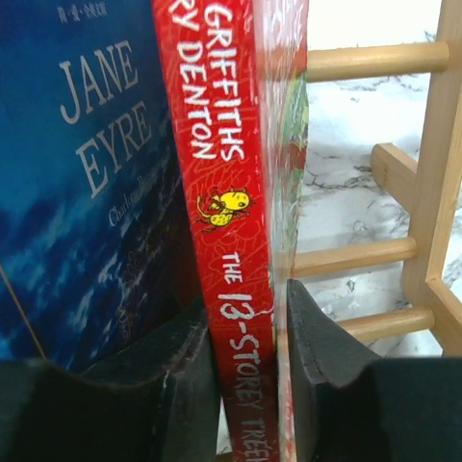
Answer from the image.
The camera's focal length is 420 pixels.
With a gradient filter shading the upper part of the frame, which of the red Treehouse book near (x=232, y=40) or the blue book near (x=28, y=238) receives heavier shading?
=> the red Treehouse book
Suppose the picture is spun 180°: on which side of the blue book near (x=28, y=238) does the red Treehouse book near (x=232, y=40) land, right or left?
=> left
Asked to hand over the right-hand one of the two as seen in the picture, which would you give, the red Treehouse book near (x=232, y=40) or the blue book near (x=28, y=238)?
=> the red Treehouse book
